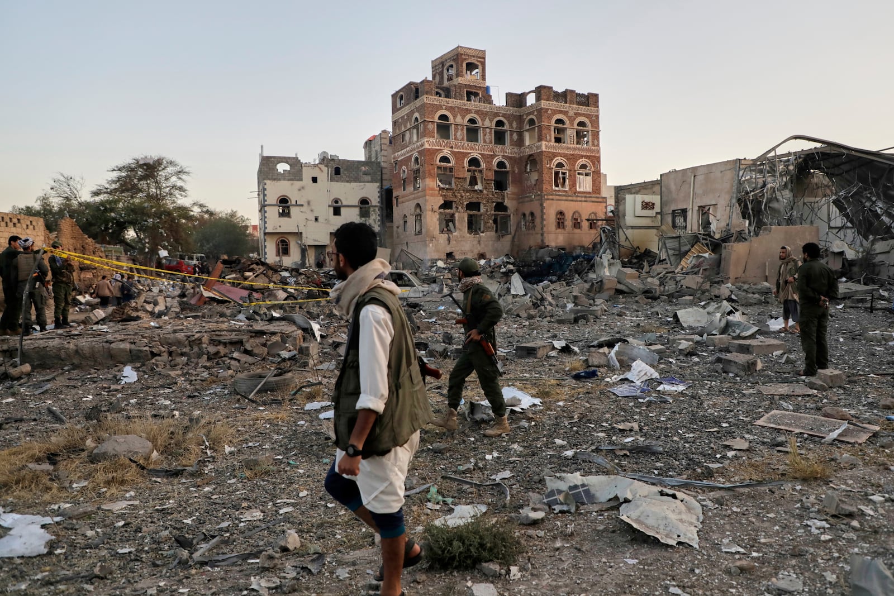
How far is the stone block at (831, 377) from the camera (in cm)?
598.8
